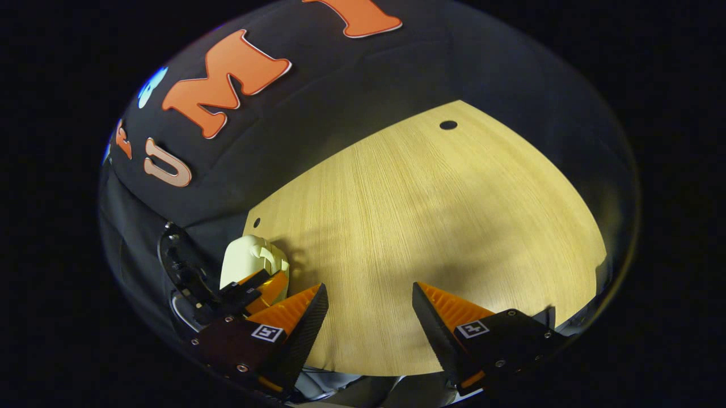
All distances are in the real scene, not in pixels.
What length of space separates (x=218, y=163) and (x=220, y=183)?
0.406 ft

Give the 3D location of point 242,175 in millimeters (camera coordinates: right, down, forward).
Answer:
(-460, -142, 572)

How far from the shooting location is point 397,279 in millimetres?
312

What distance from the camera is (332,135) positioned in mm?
524

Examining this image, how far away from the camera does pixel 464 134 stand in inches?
15.52

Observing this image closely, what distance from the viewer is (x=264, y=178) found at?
2.026ft

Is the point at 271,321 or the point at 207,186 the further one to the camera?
the point at 207,186

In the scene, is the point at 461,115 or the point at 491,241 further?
the point at 461,115

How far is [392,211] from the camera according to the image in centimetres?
39.8

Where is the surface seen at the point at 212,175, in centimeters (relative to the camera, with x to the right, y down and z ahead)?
(-58.4, -14.5, 51.4)

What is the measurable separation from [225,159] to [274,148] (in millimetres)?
197

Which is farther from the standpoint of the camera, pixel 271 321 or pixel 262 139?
pixel 262 139

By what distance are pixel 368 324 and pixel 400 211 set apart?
10.93 inches

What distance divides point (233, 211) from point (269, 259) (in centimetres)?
54.9

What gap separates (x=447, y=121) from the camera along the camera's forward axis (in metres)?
0.440

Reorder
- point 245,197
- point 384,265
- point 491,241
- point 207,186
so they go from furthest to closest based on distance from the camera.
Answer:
1. point 245,197
2. point 207,186
3. point 384,265
4. point 491,241

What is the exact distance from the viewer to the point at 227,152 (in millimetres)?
453

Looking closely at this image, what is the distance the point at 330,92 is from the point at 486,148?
1.417 feet

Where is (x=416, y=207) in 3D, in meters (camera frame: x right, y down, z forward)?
(0.112, -0.004, 0.372)

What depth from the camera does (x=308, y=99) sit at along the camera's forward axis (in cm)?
38.8

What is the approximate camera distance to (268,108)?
0.374m

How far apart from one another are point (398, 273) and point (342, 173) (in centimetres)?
37.7

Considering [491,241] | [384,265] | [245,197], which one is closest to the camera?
[491,241]
